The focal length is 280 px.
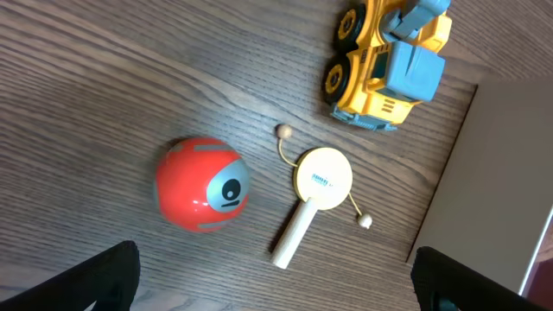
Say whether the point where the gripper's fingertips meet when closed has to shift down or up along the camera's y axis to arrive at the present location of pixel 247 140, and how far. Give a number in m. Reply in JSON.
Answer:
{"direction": "up", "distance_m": 0.046}

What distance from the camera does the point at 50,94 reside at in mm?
176

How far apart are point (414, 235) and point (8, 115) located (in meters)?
0.332

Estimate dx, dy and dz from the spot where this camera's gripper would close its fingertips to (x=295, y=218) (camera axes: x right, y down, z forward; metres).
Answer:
(0.014, 0.016, 0.129)

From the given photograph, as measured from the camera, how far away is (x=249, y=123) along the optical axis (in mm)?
215

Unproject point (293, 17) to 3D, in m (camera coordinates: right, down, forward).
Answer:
(0.012, -0.107, 0.216)

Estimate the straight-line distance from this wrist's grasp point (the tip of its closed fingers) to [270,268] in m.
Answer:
0.150

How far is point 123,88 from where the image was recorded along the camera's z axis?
188mm

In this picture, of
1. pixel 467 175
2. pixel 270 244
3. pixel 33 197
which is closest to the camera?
pixel 33 197

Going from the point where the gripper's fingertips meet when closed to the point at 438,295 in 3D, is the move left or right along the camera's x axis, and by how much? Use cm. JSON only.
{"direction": "right", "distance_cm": 4.8}

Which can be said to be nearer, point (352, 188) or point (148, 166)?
point (148, 166)

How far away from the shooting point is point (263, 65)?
0.213m

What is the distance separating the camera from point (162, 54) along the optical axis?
19.3 centimetres

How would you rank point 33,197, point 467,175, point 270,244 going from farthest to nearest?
point 467,175 → point 270,244 → point 33,197

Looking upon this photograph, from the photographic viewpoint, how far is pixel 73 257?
7.49 inches

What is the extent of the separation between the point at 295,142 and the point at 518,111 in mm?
189

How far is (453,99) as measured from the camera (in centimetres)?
26.9

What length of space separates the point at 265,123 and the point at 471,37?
22.0cm

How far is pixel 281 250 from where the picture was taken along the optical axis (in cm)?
22.0

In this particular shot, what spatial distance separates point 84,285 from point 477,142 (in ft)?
0.983

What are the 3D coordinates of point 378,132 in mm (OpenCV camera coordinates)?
(88, -21, 248)

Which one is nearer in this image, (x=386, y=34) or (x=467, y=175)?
(x=386, y=34)

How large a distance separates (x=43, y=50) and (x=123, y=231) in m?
0.127

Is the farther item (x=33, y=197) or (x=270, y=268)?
(x=270, y=268)

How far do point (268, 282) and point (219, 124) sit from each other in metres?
0.136

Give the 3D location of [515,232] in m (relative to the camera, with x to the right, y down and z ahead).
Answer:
(0.172, 0.055, 0.201)

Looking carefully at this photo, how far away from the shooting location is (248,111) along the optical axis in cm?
21.3
